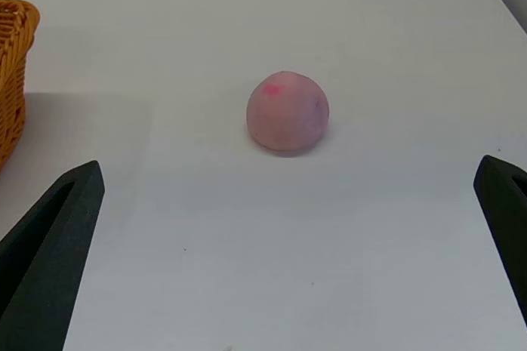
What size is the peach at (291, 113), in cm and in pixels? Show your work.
Real span ≈ 6.0 cm
Edge pixels: (247, 104), (326, 120)
Apparent span = √((326 − 247)² + (120 − 104)²) = 81 px
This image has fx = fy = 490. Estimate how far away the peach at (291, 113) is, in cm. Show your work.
Distance = focal length × real span ÷ apparent span = 490 × 6.0 ÷ 81 = 36.3 cm
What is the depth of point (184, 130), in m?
0.384
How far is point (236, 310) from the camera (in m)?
0.272
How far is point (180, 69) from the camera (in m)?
0.448
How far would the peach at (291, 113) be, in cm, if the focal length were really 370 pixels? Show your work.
Distance = focal length × real span ÷ apparent span = 370 × 6.0 ÷ 81 = 27.4 cm
